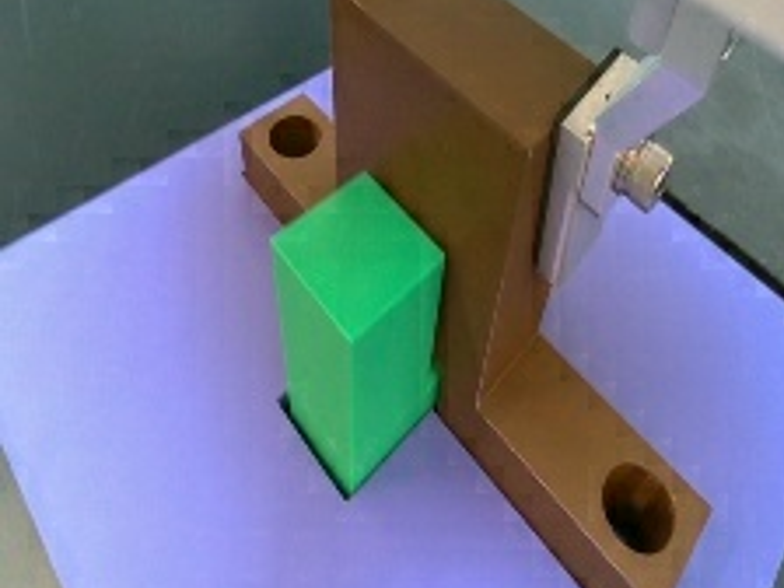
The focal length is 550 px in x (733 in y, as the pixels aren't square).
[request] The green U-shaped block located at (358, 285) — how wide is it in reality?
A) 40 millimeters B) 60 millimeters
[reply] A
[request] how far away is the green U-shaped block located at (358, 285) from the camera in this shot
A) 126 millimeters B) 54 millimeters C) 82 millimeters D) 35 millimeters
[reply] A
